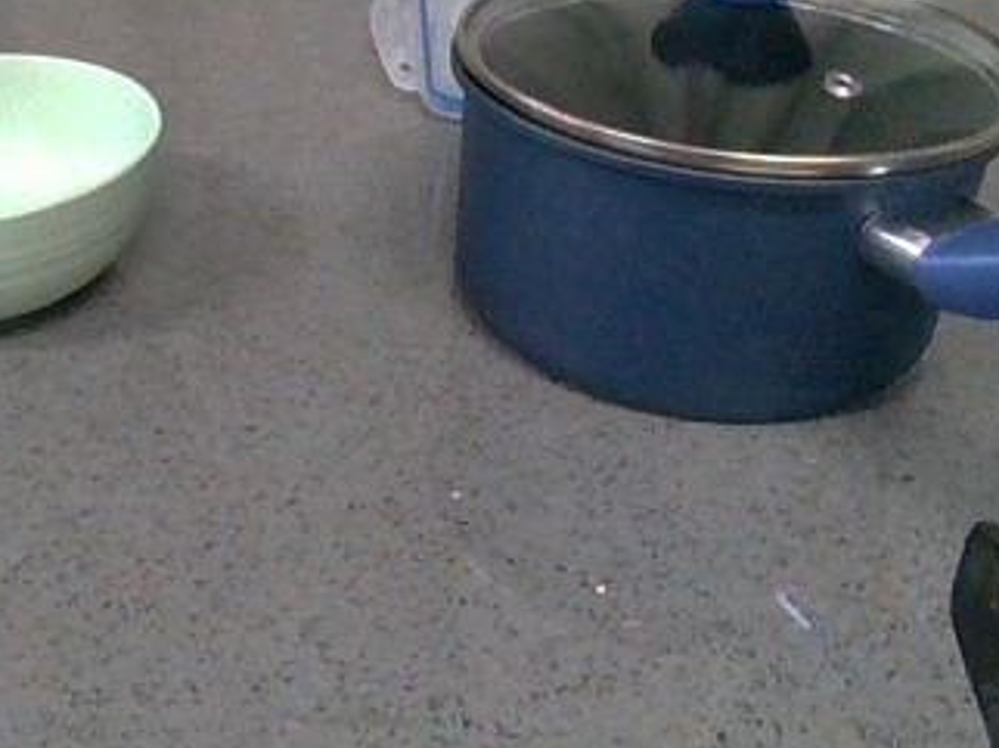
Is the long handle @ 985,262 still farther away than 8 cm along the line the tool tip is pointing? yep
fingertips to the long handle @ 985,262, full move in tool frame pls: right 15.0 cm, down 7.5 cm and forward 18.1 cm
